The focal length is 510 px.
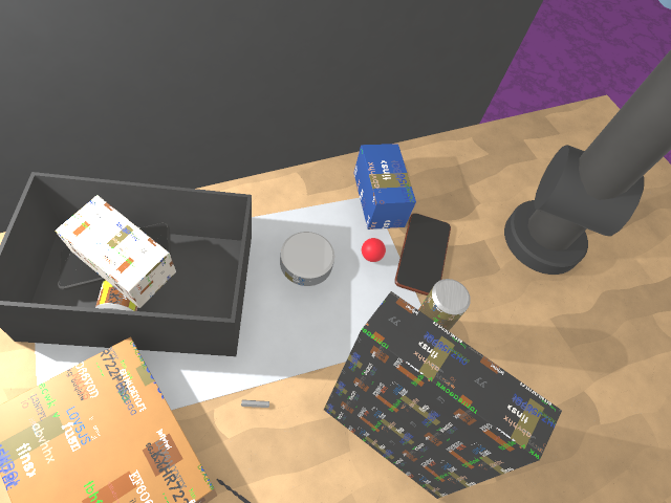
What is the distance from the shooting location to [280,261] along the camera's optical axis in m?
0.808

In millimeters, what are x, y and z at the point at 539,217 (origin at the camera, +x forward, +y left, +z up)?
(859, -341, 57)

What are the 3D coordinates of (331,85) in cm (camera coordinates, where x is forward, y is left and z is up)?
(124.0, 0.9, 40.1)

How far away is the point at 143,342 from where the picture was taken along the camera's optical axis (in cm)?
69.3

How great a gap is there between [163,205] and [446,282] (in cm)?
42.3

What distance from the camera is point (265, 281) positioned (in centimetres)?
80.4

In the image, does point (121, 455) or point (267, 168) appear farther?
point (267, 168)

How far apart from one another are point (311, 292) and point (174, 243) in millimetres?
231

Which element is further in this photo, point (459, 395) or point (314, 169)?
point (314, 169)

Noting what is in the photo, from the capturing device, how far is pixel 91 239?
0.635 meters

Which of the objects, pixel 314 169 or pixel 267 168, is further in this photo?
pixel 267 168

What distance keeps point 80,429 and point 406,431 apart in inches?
14.82

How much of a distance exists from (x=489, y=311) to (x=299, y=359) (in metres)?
0.321

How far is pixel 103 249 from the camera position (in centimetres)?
63.2

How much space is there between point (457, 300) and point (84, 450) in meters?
0.485

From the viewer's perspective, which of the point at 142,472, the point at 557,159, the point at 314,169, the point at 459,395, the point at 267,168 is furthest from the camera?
the point at 267,168

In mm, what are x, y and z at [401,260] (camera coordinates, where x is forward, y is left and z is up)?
(851, -109, -15)

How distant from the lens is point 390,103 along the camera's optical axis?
1.384 m

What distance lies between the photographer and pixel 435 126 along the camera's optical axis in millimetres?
1559

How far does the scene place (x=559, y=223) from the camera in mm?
824

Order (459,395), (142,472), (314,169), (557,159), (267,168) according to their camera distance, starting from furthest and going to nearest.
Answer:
1. (267,168)
2. (314,169)
3. (557,159)
4. (142,472)
5. (459,395)

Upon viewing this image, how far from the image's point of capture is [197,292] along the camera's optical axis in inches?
30.46

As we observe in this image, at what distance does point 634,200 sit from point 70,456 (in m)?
0.812
